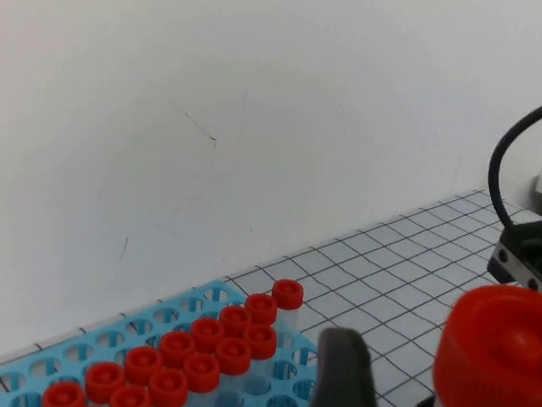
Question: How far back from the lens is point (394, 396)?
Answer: 27.1 inches

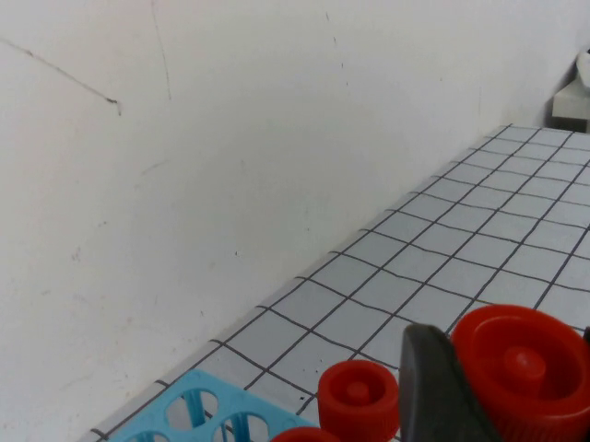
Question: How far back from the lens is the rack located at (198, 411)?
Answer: 11.4 inches

